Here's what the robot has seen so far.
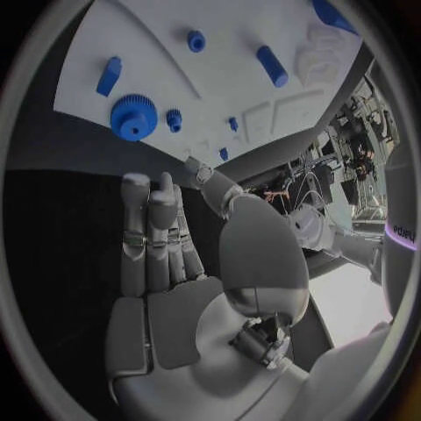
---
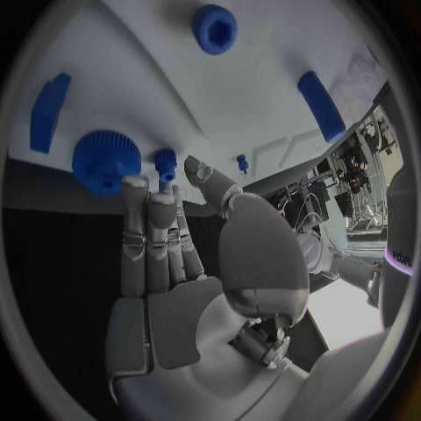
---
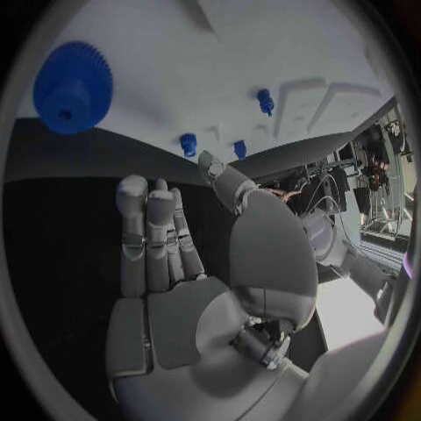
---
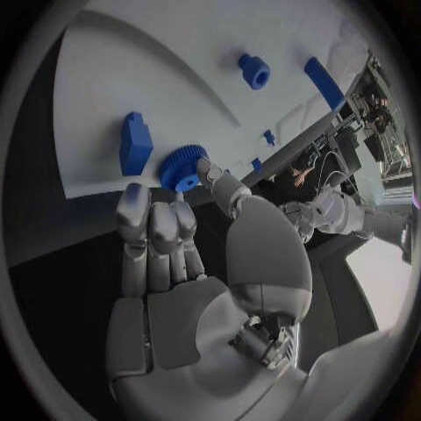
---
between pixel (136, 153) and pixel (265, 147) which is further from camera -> pixel (265, 147)
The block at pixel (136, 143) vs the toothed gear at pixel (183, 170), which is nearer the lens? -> block
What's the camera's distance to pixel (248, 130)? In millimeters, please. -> 137
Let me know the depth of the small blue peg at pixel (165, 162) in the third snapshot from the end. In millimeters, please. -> 97
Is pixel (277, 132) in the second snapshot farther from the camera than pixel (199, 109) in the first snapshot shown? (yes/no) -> No
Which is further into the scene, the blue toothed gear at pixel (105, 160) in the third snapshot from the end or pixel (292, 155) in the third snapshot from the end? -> pixel (292, 155) in the third snapshot from the end
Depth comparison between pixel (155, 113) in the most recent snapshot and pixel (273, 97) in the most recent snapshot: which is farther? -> pixel (273, 97) in the most recent snapshot
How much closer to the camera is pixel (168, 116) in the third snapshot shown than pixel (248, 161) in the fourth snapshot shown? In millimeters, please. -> 148
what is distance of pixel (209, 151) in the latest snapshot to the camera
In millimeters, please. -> 139
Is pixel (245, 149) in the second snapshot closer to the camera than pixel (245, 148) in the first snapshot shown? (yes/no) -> Yes
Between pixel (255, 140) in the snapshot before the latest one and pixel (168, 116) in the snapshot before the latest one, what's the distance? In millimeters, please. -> 159
